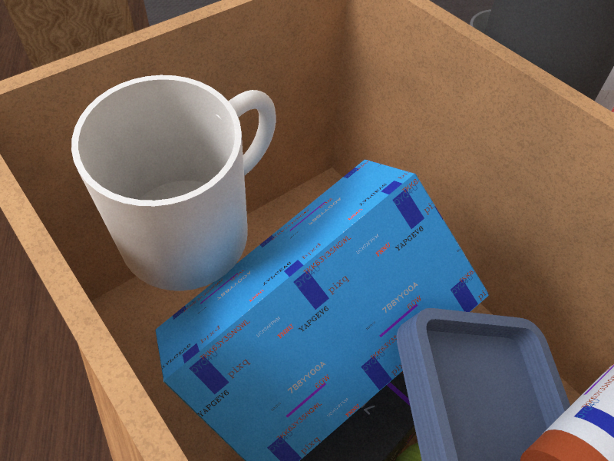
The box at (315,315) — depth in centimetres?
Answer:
~28.6 cm
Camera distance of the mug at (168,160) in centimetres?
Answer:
~33.3 cm
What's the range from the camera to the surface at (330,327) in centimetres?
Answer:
~29.0 cm
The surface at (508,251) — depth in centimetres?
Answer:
~42.2 cm
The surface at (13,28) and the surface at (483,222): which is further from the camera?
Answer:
the surface at (13,28)
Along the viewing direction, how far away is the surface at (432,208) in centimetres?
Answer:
~29.3 cm
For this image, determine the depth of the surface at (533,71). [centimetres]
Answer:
~33.4 cm
